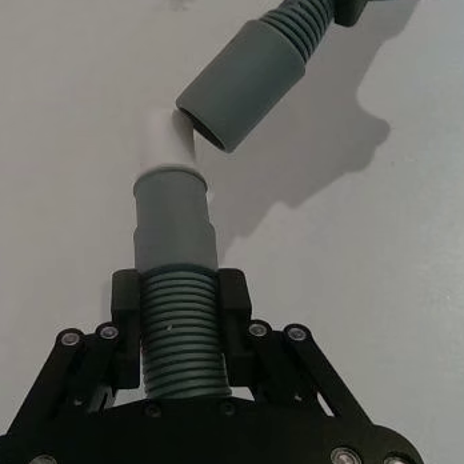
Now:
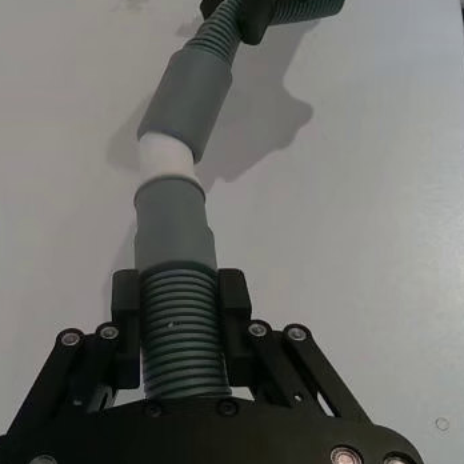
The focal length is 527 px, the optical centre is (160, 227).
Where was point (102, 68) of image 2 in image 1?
[147, 76]
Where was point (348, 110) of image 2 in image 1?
[429, 128]
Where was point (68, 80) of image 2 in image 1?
[111, 89]
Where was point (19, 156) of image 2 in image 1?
[60, 176]
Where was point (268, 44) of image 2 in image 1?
[334, 50]
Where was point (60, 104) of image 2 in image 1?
[103, 116]
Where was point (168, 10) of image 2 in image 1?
[219, 9]
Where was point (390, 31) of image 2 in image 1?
out of view
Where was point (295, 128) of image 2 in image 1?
[369, 149]
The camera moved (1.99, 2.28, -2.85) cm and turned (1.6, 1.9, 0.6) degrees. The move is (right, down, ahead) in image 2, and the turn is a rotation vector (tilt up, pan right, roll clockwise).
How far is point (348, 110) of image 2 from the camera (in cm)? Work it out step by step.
Match in image 1: (429, 128)
Lens distortion: small
Without the rotation = (429, 128) rotated by (-1.6, -1.9, -0.6) degrees = (405, 142)
Parallax in x = 405 - 348 = 57 px
Pixels from centre = 405 - 160 = 245 px
Depth = (focal length · move right - pixels from centre · move ahead) / parallax = (527 · 1.99 - 245 · (-2.85)) / 57 = (1048.73 - (-698.25)) / 57 = 1746.98 / 57 = 30.6 cm
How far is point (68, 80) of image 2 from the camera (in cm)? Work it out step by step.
Match in image 1: (111, 89)
Lens distortion: small
Without the rotation = (111, 89) rotated by (-1.6, -1.9, -0.6) degrees = (92, 105)
Parallax in y = 105 - 80 = 25 px
Pixels from centre = 105 - 227 = -122 px
Depth = (focal length · move down - pixels from centre · move ahead) / parallax = (527 · 2.28 - (-122) · (-2.85)) / 25 = (1201.56 - 347.7) / 25 = 853.86 / 25 = 34.2 cm
